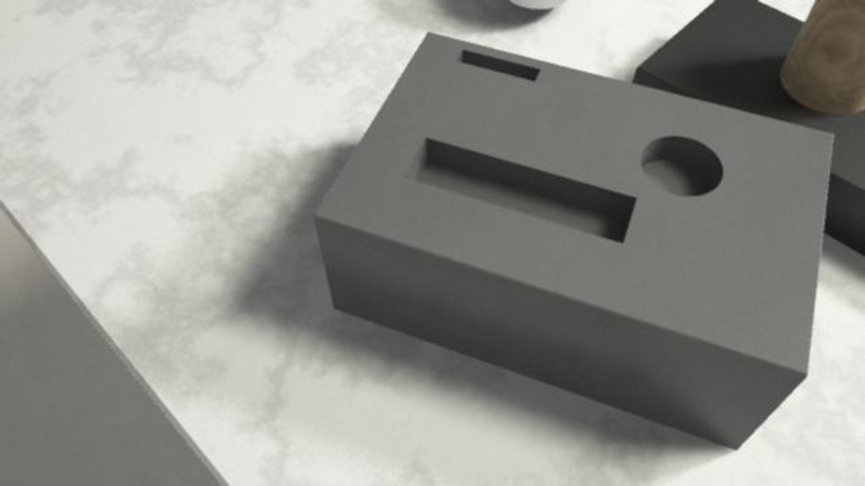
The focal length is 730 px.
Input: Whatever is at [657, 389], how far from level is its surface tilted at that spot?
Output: 90 deg.
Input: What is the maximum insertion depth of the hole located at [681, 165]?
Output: 1.2 cm.
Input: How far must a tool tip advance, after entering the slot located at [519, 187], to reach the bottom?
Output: 1.3 cm.
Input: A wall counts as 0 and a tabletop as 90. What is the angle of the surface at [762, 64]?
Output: 90 deg.
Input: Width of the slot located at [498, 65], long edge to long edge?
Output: 0.7 cm.
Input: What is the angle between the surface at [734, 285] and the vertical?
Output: 90 deg.
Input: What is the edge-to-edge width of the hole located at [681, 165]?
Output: 2.8 cm.
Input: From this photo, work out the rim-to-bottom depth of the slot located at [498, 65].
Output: 0.6 cm.
